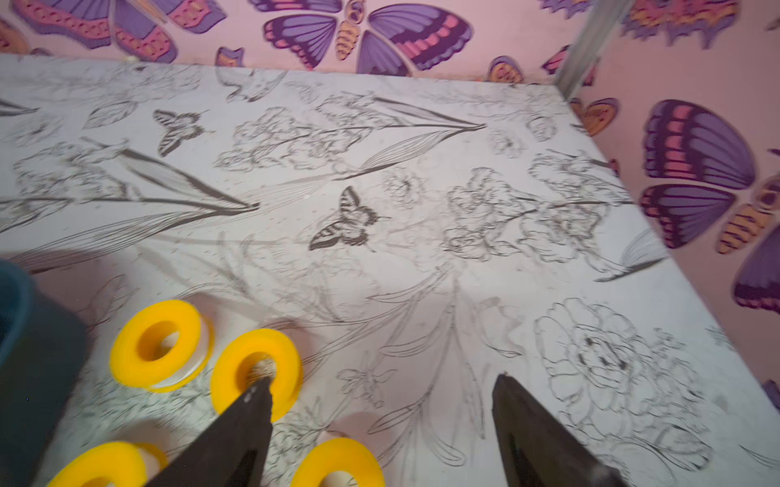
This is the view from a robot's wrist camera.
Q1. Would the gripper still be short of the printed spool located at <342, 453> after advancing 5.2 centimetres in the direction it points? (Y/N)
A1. N.

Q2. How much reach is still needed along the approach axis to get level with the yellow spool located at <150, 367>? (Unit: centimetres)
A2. Around 7 centimetres.

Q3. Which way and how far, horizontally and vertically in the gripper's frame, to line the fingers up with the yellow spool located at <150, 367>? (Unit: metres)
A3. Left: 0.16 metres / down: 0.07 metres.

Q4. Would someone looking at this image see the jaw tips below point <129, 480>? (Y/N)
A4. N.

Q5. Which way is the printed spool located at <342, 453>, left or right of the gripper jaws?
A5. Left.

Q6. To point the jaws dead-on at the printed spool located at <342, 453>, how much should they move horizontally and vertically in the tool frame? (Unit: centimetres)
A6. Left: 3 centimetres / down: 10 centimetres.

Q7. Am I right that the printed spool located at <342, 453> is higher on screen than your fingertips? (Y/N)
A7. N.

